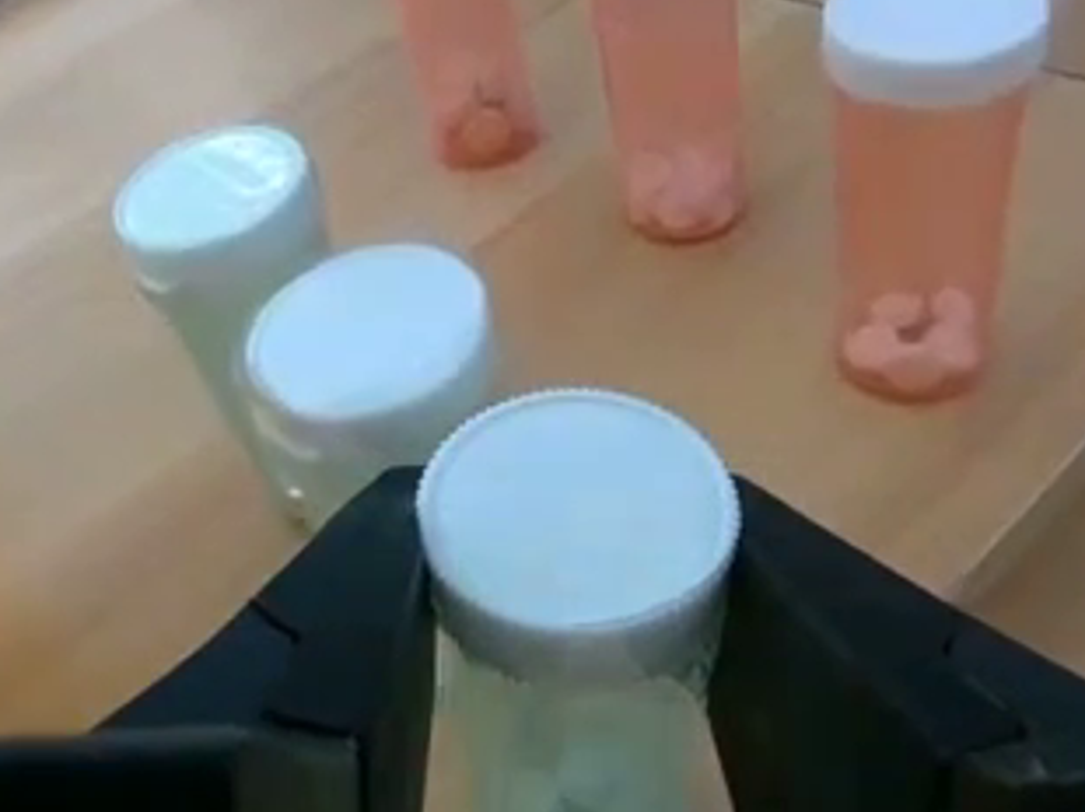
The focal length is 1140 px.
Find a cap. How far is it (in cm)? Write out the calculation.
Position in the image: (579, 495)
Edge pixels: (425, 533), (736, 533)
Span in pixels = 736 - 425 = 311 px
True span ~ 2.5 cm
Distance from the camera = focal length * true span / span in pixels = 1140 * 2.5 / 311 = 9.2 cm
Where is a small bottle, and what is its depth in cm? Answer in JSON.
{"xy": [936, 19], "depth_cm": 13.8}
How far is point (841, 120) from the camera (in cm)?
15.0
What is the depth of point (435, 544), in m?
0.091
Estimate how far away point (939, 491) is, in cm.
16.1
